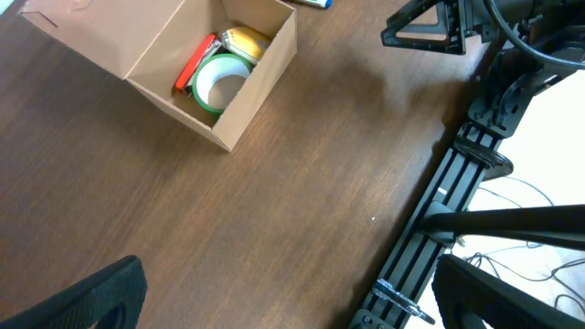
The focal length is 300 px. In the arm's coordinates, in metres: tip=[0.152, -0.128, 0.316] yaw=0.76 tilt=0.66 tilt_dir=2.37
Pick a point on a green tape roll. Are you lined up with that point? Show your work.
Green tape roll: pixel (224, 65)
Going straight down, the gripper lands at: (299, 236)
Offset right in the image ≈ -0.109 m
Offset up in the image ≈ 0.243 m
Image right, in the arm's axes = (cos(yaw), sin(yaw)) = (cos(0.76), sin(0.76)) = (0.725, 0.689)
Image up, in the arm's axes = (-sin(yaw), cos(yaw)) = (-0.689, 0.725)
Move = offset right × image right + offset up × image up = -0.109 × (0.725, 0.689) + 0.243 × (-0.689, 0.725) = (-0.246, 0.101) m
Target = tip + move = (0.152, -0.128) + (-0.246, 0.101) = (-0.094, -0.027) m
Distance to move = √((-0.246)² + 0.101²) = 0.266 m
Lined up (within 0.02 m)? 0.266 ≥ 0.02, so no
